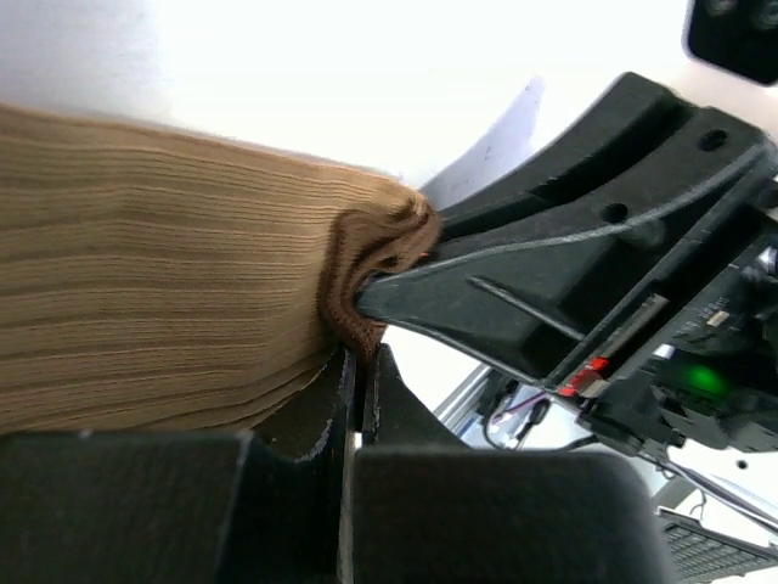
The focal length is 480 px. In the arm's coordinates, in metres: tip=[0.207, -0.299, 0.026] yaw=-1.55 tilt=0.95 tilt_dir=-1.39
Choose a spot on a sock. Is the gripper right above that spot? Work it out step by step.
Sock: pixel (158, 281)
Spot straight below the gripper: (333, 331)
Offset right in the picture ≈ -0.045 m
Offset up in the picture ≈ 0.054 m
Picture right, in the arm's axes = (cos(yaw), sin(yaw)) = (cos(-1.55), sin(-1.55)) = (0.021, -1.000)
Picture up, in the arm's axes = (-sin(yaw), cos(yaw)) = (1.000, 0.021)
Move = offset right × picture right + offset up × picture up = -0.045 × (0.021, -1.000) + 0.054 × (1.000, 0.021) = (0.053, 0.046) m
Goal = tip + move = (0.207, -0.299) + (0.053, 0.046) = (0.260, -0.253) m
Distance to move = √(0.053² + 0.046²) = 0.070 m
Lined up (within 0.02 m)? 0.070 ≥ 0.02, so no
